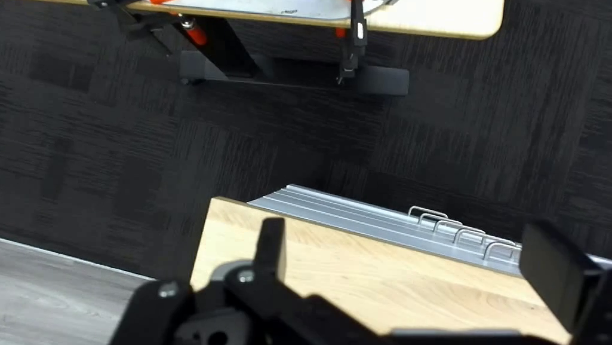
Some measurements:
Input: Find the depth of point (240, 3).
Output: 0.59 metres
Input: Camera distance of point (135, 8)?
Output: 0.62 metres
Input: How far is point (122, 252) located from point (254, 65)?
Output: 0.74 metres
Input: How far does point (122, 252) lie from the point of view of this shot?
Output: 1.43 metres
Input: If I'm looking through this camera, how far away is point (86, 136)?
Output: 1.43 metres
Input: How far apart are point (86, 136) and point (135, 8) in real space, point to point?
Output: 0.94 metres
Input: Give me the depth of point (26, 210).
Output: 1.45 metres
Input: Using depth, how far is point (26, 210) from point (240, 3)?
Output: 1.24 metres
